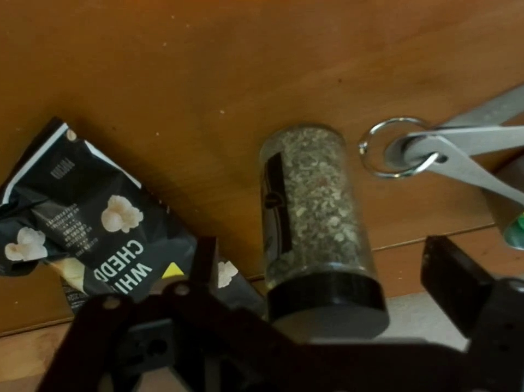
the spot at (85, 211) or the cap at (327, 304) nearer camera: The cap at (327, 304).
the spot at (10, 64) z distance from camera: 15.1 cm.
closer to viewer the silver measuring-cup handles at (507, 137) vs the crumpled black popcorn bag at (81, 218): The silver measuring-cup handles.
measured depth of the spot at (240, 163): 20.0 cm.
